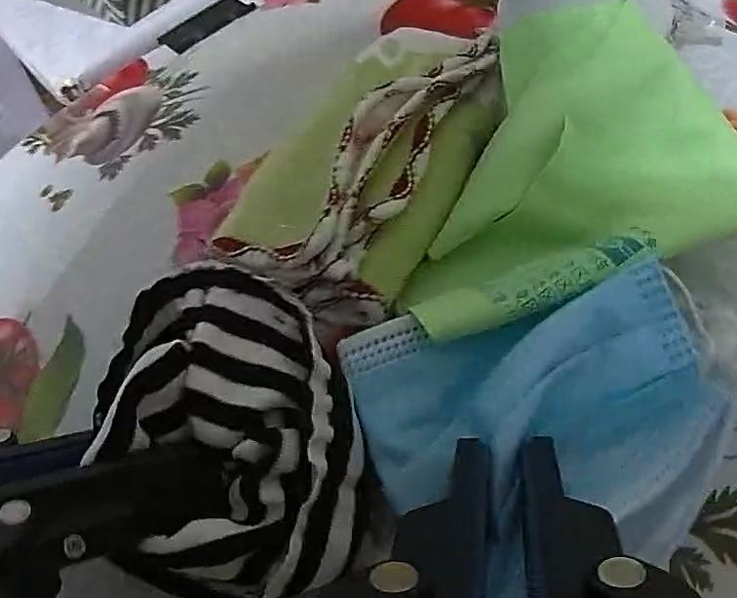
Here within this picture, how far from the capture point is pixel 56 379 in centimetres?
17.8

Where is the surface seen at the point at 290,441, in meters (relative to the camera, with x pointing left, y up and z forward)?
(0.017, -0.030, 0.124)

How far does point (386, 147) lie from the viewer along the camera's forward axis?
5.93 inches

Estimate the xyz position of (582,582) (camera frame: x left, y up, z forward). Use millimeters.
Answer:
(-28, -40, 74)

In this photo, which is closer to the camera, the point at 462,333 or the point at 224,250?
the point at 462,333

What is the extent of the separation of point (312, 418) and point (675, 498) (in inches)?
3.10

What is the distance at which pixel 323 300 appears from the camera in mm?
153

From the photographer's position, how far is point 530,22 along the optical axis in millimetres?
155

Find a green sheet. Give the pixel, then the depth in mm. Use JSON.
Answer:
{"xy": [599, 141], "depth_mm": 145}

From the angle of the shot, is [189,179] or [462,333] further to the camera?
[189,179]

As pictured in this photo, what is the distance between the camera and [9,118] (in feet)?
2.93

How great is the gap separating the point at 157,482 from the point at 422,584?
6.2 cm

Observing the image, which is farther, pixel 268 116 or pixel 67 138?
pixel 67 138

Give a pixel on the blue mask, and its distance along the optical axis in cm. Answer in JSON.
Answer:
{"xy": [560, 375], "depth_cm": 12.0}

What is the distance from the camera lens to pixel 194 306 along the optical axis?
5.28 inches

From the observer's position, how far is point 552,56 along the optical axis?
150mm

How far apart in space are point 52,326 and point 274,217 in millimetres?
101

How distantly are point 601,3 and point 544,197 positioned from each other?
0.06 m

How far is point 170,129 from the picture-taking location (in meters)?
0.24
